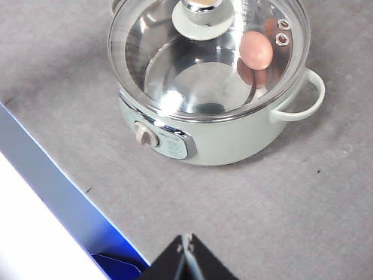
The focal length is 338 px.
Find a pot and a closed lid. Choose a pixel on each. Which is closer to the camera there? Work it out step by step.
Pot: at (229, 142), depth ≈ 40.7 cm
Closed lid: at (166, 55), depth ≈ 51.5 cm
Compare the depths: 40.7 < 51.5
Closer: pot
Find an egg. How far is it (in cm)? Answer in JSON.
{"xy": [256, 49], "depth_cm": 45.3}
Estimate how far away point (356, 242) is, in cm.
43.4
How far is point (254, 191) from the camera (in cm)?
47.3
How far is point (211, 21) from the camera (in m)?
0.37
